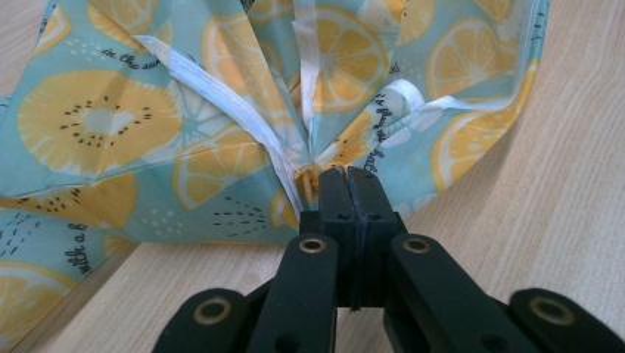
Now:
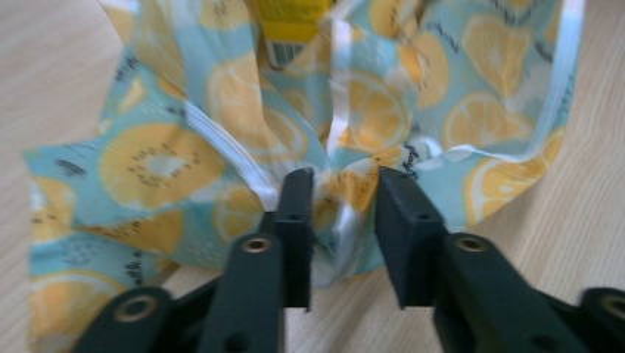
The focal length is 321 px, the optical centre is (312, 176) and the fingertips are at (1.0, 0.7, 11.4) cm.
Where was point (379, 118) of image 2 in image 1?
[354, 59]
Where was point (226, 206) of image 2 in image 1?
[188, 167]
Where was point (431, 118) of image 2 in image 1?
[412, 55]
